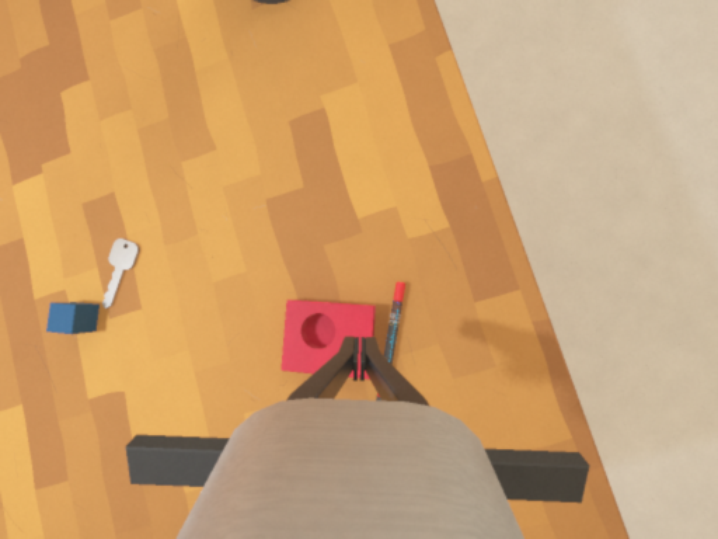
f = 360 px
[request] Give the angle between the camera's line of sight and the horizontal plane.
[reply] 81°
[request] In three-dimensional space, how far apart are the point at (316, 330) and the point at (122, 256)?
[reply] 17.0 centimeters
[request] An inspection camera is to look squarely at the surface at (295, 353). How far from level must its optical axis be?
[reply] 90°
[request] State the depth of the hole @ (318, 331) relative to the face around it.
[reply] 1.2 centimeters
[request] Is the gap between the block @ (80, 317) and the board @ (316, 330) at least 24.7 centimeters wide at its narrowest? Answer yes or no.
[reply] no
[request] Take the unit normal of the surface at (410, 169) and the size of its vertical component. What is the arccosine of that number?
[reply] 0°
